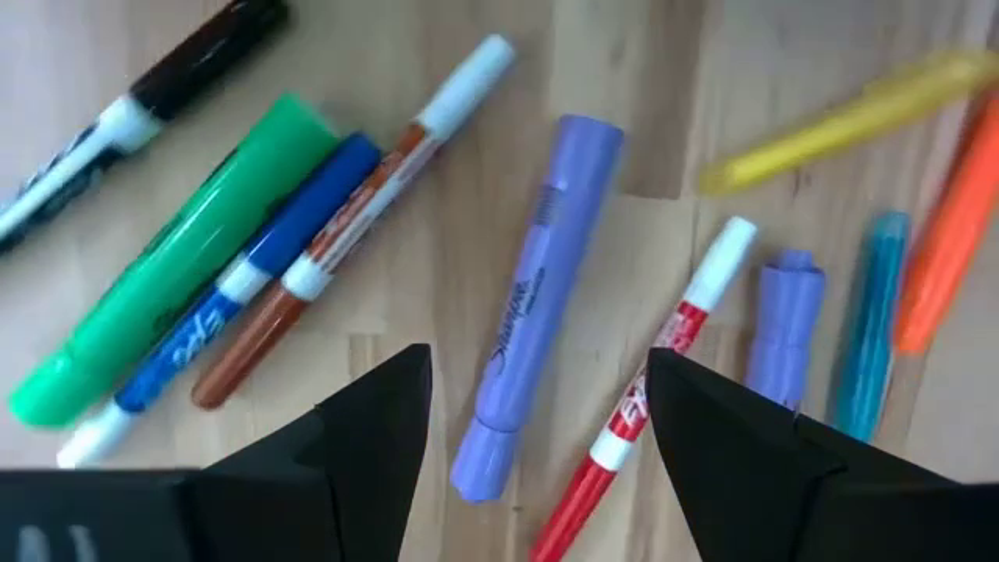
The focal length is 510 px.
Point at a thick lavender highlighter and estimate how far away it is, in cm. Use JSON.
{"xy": [536, 305], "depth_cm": 14.8}
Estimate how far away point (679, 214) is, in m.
0.161
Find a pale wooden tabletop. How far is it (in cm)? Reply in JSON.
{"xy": [686, 94], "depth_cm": 15.3}
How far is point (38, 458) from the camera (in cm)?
15.9
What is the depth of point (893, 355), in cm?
18.6
